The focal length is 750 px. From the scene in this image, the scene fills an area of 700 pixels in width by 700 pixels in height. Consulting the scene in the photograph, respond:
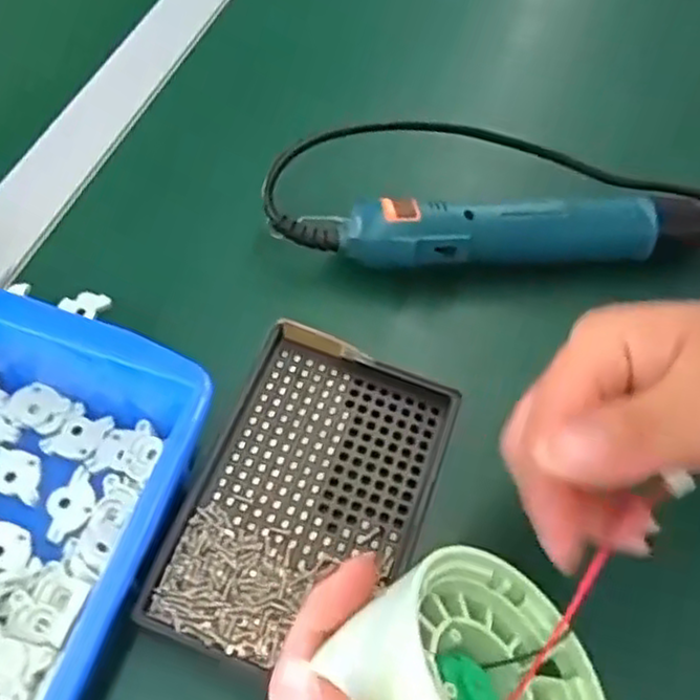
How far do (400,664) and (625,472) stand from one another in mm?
84

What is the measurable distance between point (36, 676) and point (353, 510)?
0.428ft

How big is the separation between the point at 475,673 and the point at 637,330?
4.58 inches

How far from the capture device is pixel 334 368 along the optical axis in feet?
1.13

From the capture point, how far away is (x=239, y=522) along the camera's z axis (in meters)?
0.30

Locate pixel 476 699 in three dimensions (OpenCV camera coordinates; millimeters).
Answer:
(32, 90, 200)

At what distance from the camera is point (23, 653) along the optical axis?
25.5cm

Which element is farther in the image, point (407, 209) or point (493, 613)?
point (407, 209)

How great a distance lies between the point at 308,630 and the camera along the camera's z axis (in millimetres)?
214

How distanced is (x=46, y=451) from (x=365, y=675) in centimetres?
19.2

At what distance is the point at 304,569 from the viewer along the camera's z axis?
29.8cm

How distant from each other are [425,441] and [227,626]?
114 millimetres

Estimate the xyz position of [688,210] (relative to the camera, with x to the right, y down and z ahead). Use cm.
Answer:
(17.7, -7.4, 40.0)

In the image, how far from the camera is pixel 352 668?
0.19 metres

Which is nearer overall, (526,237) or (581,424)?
(581,424)

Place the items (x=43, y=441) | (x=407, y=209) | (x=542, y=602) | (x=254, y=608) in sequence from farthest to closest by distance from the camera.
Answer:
(x=407, y=209)
(x=43, y=441)
(x=254, y=608)
(x=542, y=602)

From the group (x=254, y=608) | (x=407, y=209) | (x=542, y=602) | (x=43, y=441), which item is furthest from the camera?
(x=407, y=209)

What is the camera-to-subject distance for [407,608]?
19.3 centimetres

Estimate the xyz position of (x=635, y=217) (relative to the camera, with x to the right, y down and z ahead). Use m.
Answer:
(0.144, -0.067, 0.383)

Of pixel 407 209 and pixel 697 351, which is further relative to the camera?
pixel 407 209

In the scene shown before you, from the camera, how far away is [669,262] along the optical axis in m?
0.41

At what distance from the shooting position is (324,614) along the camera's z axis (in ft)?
0.70

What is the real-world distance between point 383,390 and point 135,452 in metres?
0.11
